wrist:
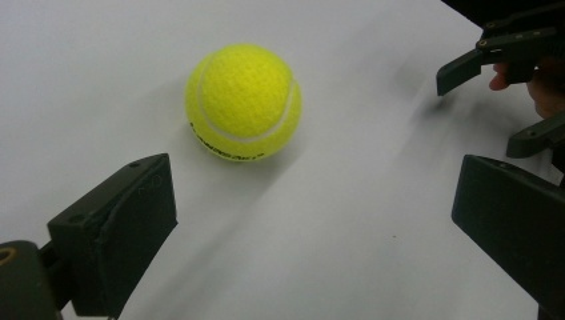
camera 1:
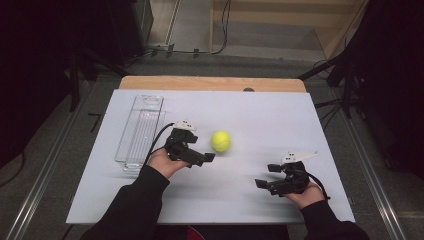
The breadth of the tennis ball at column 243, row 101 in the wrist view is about 6.1 centimetres.
